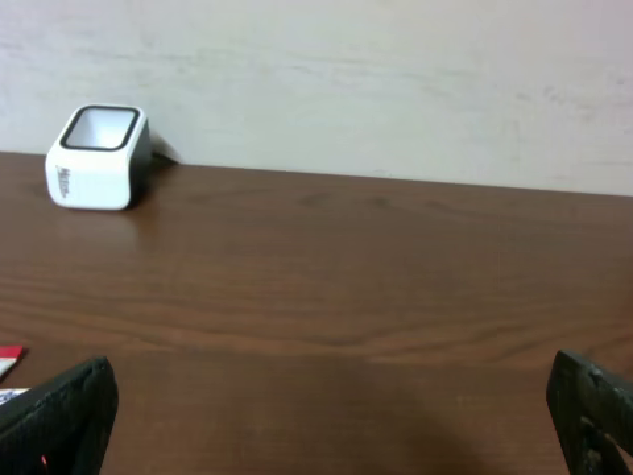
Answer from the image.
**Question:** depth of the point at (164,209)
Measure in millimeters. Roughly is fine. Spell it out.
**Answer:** Four hundred eighty-seven millimetres

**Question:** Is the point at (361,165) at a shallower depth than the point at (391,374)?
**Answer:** No

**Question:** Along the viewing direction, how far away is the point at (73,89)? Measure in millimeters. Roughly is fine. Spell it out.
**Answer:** Five hundred forty-eight millimetres

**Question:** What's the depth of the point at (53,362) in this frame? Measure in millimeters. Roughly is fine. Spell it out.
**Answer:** Two hundred ninety-six millimetres

